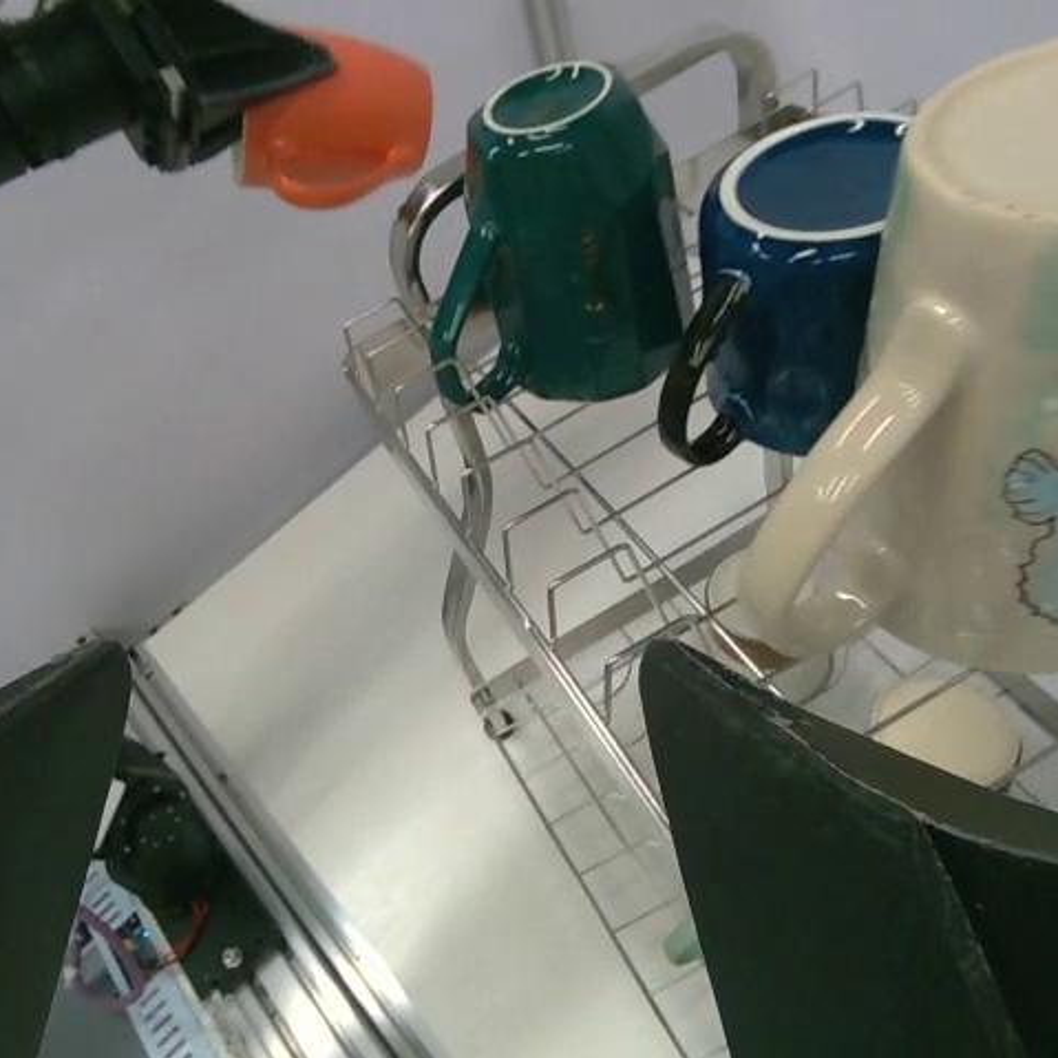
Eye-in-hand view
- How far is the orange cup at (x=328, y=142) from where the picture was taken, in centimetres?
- Depth: 44.6 cm.
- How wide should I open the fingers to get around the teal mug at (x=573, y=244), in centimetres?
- I'd estimate 8.0 cm.
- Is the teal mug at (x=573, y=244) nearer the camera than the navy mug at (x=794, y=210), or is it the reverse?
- The navy mug is in front.
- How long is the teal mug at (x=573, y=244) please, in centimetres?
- Around 12.2 cm, longest side.
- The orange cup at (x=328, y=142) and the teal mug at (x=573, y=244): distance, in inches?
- Around 7.8 in.
